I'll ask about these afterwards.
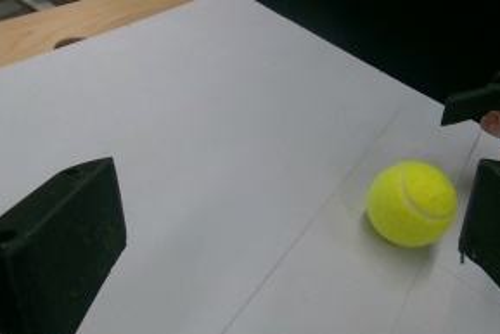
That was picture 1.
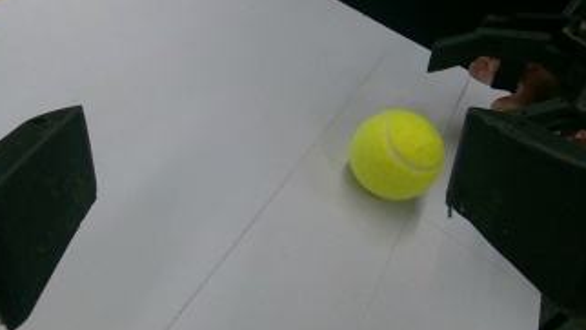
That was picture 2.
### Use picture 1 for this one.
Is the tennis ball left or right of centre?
right

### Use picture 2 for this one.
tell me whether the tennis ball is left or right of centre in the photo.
right

